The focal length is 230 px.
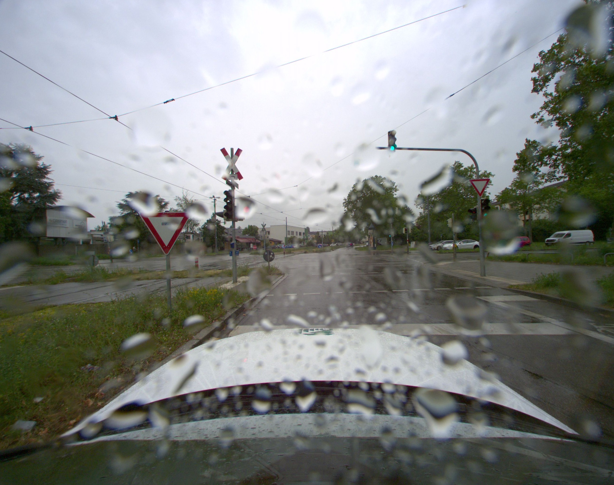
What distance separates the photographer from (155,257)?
33.8m

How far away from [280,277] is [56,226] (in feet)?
175

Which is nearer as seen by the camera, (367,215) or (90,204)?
(90,204)

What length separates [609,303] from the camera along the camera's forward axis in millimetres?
4820

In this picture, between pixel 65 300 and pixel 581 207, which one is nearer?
pixel 65 300

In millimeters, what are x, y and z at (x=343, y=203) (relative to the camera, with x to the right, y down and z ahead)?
(7688, -8941, 54781)

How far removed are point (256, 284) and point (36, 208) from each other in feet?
169

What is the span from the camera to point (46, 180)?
38810 mm

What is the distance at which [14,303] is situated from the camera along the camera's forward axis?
5816mm

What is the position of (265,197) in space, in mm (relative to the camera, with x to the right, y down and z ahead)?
(-1846, -1739, 9359)

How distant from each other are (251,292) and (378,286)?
13.7ft

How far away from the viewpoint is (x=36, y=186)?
1410 inches

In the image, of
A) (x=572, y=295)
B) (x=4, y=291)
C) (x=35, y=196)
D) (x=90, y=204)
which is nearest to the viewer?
(x=90, y=204)

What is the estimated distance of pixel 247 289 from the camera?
6.80 meters

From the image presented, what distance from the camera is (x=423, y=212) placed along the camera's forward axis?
40.9m

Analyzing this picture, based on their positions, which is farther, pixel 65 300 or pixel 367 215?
pixel 367 215

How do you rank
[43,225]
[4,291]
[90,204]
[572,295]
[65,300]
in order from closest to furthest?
[90,204]
[572,295]
[65,300]
[4,291]
[43,225]

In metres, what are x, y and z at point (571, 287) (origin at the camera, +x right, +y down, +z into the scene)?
(6.84, 1.20, 6.06)

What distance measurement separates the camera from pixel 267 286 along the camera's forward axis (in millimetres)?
8089

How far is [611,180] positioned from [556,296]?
223 feet

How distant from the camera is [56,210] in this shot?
135 ft

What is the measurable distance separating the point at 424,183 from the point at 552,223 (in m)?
65.6

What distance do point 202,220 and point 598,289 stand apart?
5489 cm
